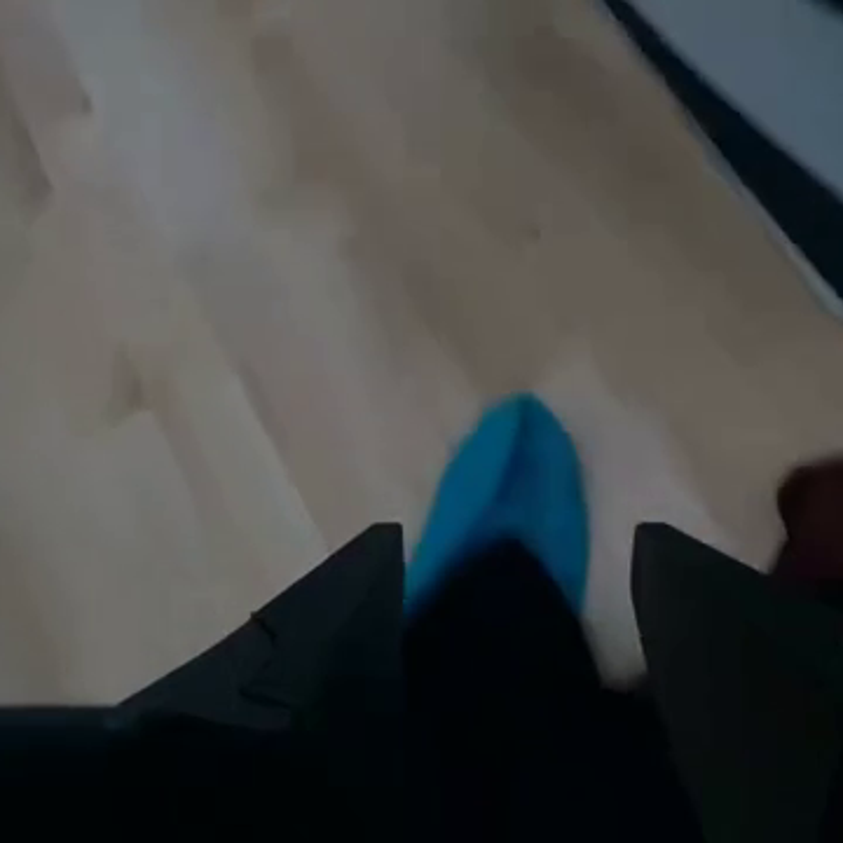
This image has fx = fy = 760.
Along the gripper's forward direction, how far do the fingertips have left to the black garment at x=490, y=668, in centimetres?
11.9
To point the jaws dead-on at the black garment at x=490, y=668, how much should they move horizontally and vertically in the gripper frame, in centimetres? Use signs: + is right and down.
(0.4, 11.4)
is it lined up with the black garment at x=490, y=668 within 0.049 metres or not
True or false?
False.
